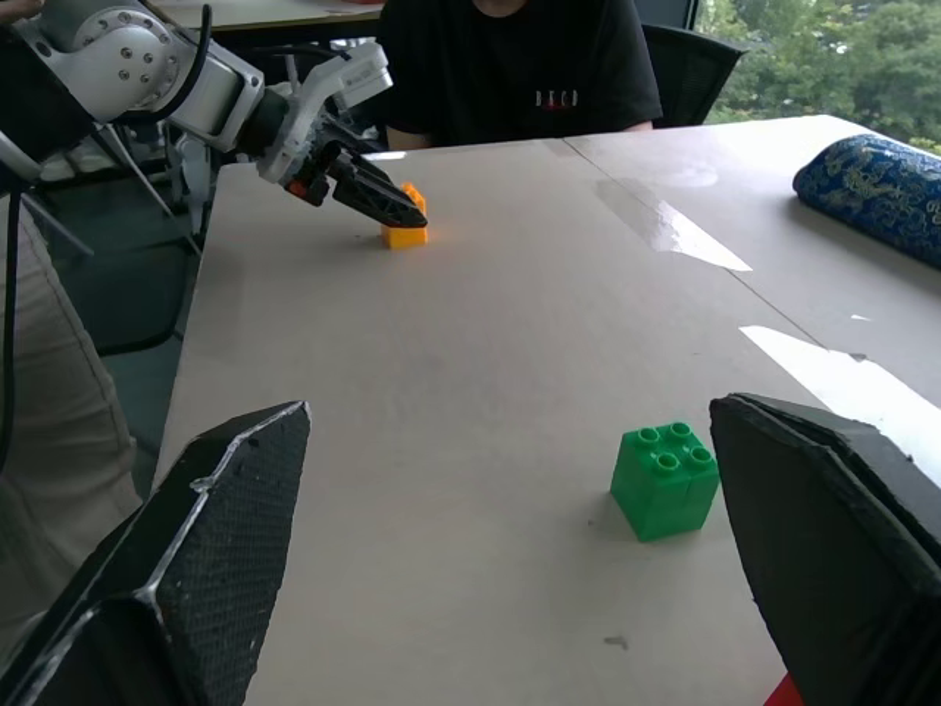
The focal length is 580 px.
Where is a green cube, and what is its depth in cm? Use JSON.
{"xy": [665, 478], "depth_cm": 22.3}
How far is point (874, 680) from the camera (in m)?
0.061
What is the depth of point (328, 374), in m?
0.330
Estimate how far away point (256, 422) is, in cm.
8.3
